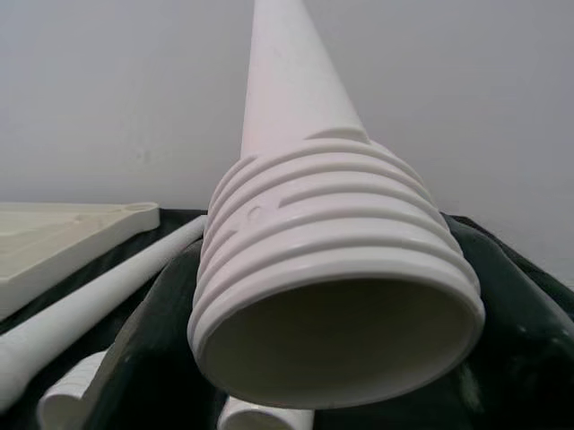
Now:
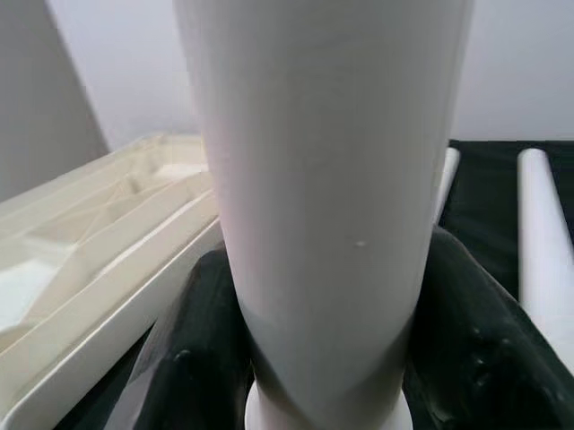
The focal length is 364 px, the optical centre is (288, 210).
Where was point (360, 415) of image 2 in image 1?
out of view
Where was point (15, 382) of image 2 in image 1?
out of view
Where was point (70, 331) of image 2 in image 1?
out of view
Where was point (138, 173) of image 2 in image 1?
out of view
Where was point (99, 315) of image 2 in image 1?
out of view
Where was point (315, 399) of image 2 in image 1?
out of view
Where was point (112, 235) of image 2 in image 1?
out of view
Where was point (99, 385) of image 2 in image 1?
out of view
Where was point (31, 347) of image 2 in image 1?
out of view
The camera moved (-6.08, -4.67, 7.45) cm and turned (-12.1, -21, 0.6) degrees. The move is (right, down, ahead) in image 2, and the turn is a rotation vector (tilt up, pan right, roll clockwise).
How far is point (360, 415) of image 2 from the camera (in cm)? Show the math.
In image 1: out of view, so can't triangulate
Depth by eye: about 6.7 cm
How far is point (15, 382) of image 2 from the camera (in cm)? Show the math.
In image 1: out of view, so can't triangulate
Depth by eye: about 22.1 cm
